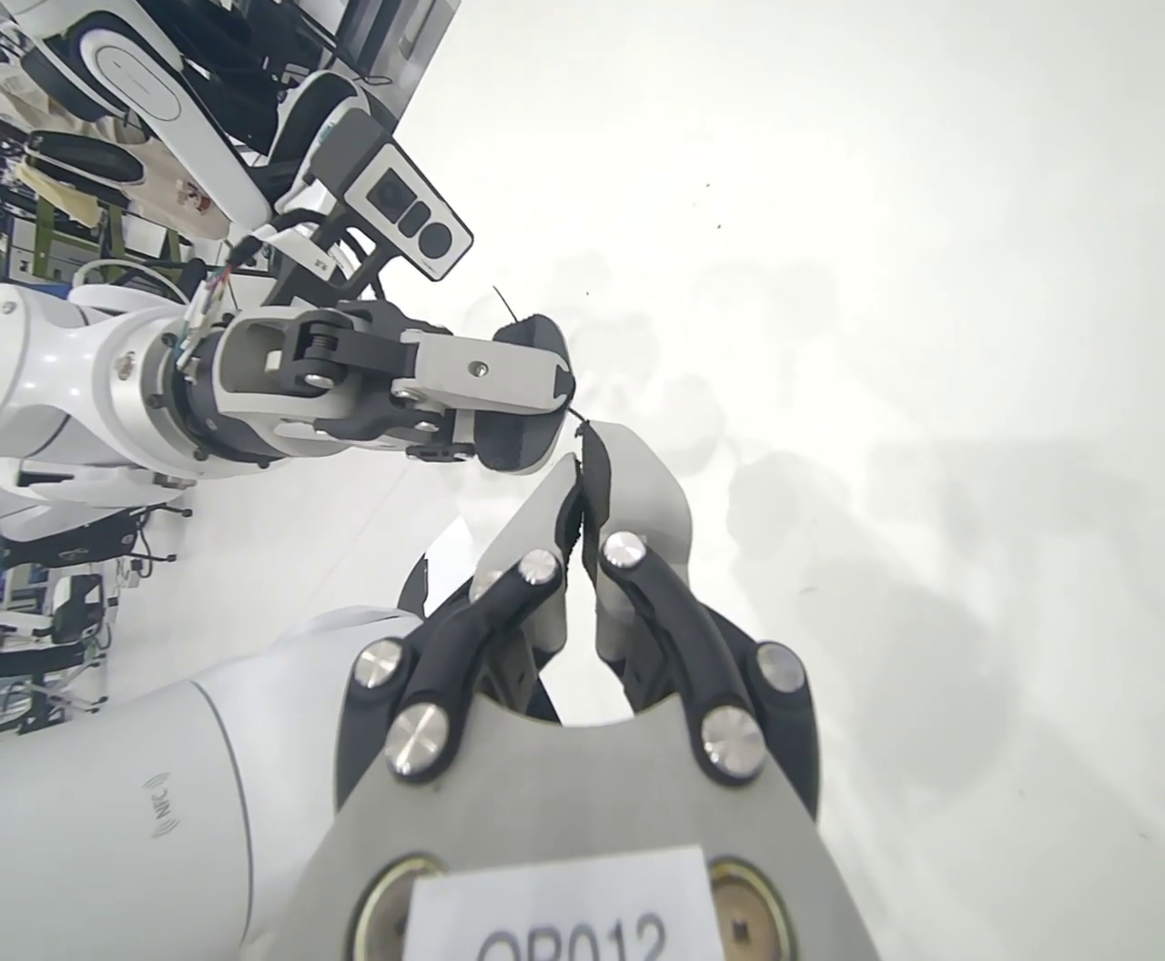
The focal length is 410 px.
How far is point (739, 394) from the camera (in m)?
0.219
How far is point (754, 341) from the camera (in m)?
0.216
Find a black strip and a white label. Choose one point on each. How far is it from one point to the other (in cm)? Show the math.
Black strip: pixel (237, 765), depth ≈ 29.0 cm
White label: pixel (644, 905), depth ≈ 4.3 cm
Offset across the image ≈ 32.5 cm
Depth offset = 29.0 - 4.3 = 24.7 cm
Total distance = sqrt(offset across the image^2 + depth offset^2) = sqrt(32.5^2 + 24.7^2) = 40.8 cm
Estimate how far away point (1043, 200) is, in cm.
15.6
